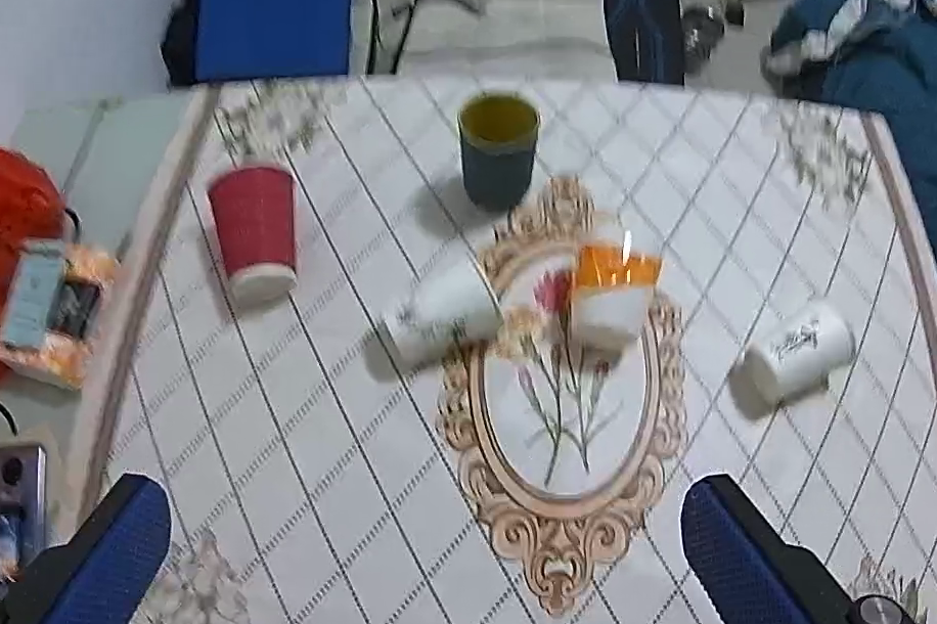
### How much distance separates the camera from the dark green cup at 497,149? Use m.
Close to 0.524 m.

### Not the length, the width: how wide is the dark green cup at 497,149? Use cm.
Around 6.6 cm, I'd say.

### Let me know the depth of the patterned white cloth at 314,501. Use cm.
It's roughly 49.6 cm from the lens.

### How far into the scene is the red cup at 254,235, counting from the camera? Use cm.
Roughly 54.1 cm.

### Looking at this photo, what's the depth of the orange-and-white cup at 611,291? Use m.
Estimated at 0.499 m.

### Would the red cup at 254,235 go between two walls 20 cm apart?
Yes.

